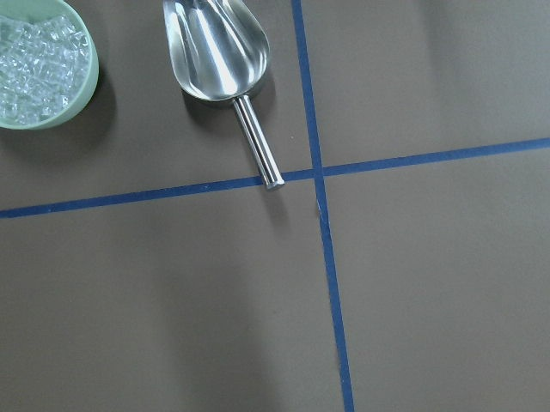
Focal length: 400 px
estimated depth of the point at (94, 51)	0.38 meters
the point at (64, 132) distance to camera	0.42 meters
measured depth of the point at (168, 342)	0.41 meters
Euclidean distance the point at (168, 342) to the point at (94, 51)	0.30 meters
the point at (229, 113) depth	0.42 meters
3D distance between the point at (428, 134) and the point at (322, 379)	0.27 meters
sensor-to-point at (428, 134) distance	0.41 meters
